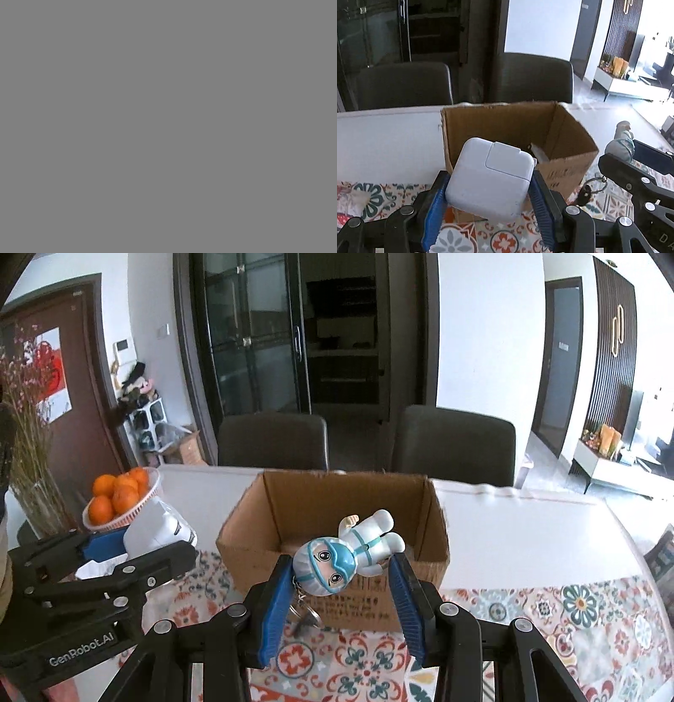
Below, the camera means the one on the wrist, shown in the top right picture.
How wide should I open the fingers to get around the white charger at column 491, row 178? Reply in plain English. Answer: 4.3cm
